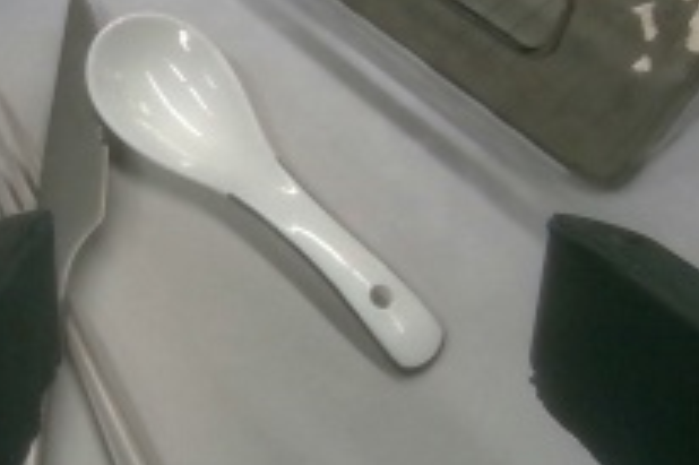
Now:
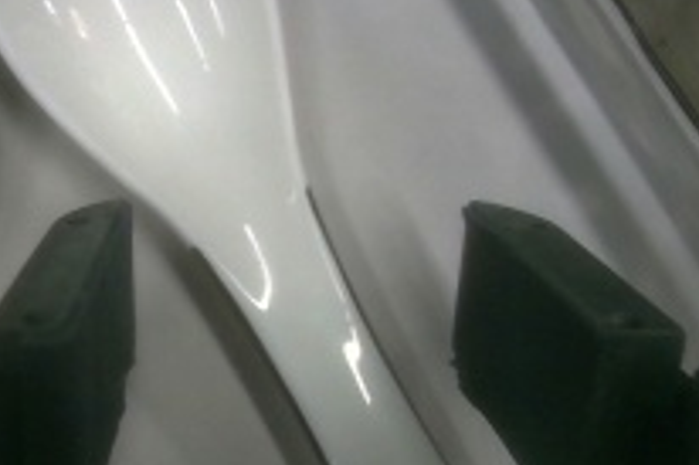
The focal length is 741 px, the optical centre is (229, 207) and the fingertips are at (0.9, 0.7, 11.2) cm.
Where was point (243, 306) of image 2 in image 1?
[259, 211]
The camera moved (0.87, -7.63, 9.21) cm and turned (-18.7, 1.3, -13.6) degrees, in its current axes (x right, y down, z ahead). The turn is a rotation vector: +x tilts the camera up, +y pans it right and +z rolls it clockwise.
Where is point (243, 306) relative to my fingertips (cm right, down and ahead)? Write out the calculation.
Same point in image 1: (259, 211)
Lens distortion: small
With the camera's turn undone = (259, 211) rotated by (18.7, -1.3, 13.6) degrees = (271, -31)
Parallax in y = -31 − 306 = -337 px
Pixels from centre = -31 − 207 = -238 px
Depth = (focal length × move down − pixels from centre × move ahead) ÷ parallax = (741 × (-7.63) − (-238) × 9.21) ÷ (-337) = (-5653.83 − (-2191.98)) ÷ (-337) = -3461.85 ÷ (-337) = 10.3 cm
Right of the camera = (x − centre x) × depth ÷ focal length = (243 − 229) × 10.3 ÷ 741 = 0.2 cm
Down from the camera = (y − centre y) × depth ÷ focal length = (306 − 207) × 10.3 ÷ 741 = 1.4 cm
Offset = (right, down, depth) − fingertips = (0.2, 1.4, 10.3) − (0.9, 0.7, 11.2) = (-0.7, 0.7, -0.9) cm
Would closing now pinch that exact spot? yes
